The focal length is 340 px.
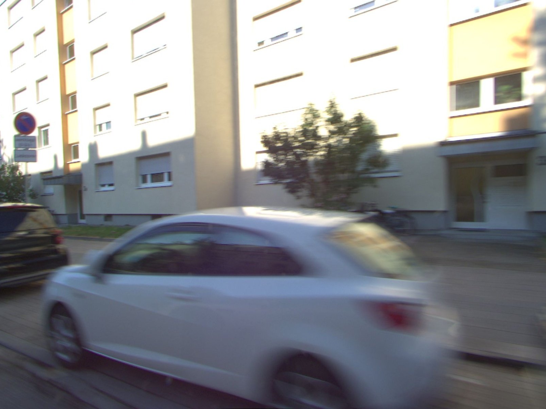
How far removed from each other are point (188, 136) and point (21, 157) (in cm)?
594

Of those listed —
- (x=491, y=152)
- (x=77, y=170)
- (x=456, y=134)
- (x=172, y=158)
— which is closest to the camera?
(x=491, y=152)

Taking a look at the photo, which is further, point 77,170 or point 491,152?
point 77,170

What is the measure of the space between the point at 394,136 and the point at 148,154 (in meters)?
10.1

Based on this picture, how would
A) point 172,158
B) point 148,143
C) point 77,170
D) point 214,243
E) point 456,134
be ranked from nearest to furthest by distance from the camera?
point 214,243
point 456,134
point 172,158
point 148,143
point 77,170

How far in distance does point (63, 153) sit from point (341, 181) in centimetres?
1611

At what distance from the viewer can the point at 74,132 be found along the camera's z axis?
740 inches

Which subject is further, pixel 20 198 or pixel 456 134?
pixel 20 198

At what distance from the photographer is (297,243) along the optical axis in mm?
2122

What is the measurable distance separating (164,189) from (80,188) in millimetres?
8595

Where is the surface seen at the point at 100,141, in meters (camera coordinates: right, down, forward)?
(-8.82, -3.10, 16.72)

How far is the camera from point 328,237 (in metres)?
2.13

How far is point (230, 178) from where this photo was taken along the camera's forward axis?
585 inches

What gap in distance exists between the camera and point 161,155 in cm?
1445

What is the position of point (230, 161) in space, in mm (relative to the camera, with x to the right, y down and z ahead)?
(-1897, -1829, 14812)

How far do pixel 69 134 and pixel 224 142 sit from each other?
35.8 feet

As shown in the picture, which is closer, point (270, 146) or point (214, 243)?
point (214, 243)

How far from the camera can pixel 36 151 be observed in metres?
8.52

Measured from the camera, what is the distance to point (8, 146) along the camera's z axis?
2340cm

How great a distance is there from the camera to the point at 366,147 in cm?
991

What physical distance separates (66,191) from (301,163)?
590 inches

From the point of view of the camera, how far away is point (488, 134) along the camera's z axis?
1035cm

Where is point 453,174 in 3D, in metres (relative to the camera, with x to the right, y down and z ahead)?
(5.86, -0.94, 11.25)
